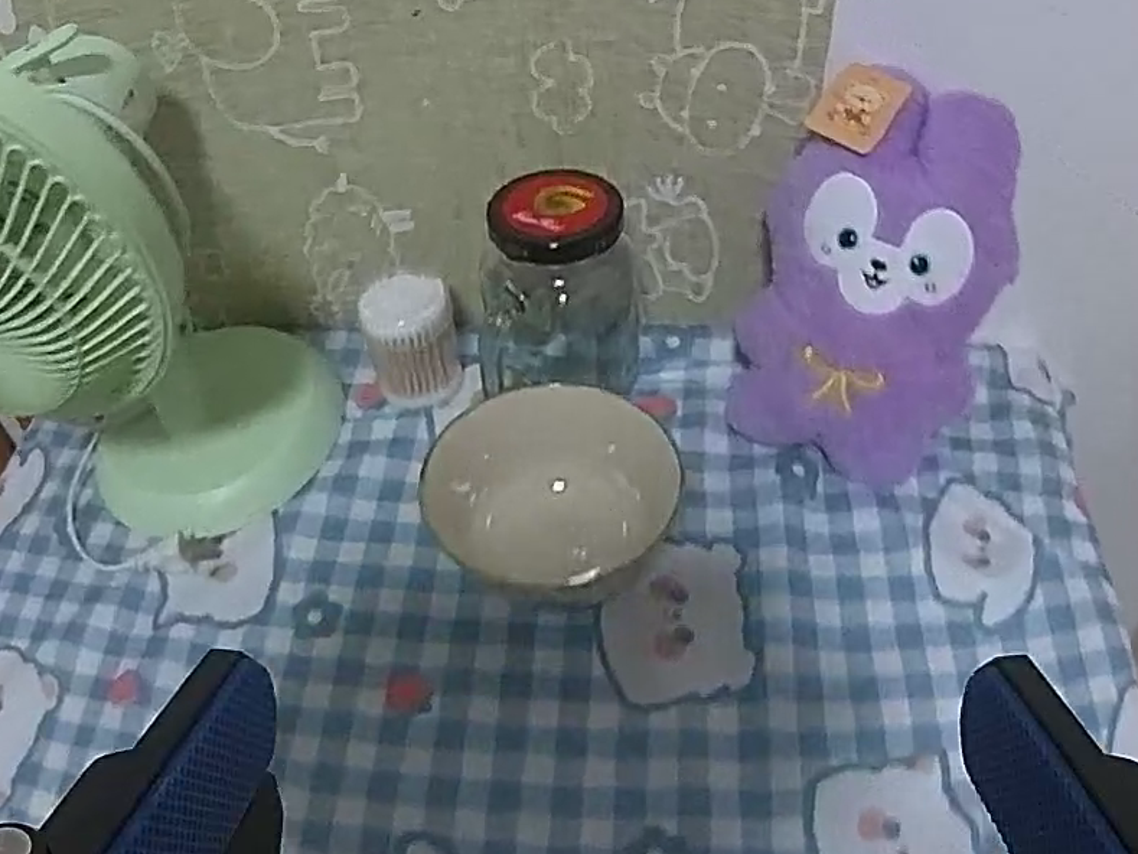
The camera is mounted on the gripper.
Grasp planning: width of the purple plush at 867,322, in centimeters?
About 12.7 centimeters across.

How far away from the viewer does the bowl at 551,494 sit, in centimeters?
Roughly 46.4 centimeters.

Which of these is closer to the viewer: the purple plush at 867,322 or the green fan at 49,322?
It's the green fan.

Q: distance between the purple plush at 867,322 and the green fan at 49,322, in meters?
Roughly 0.383 meters.

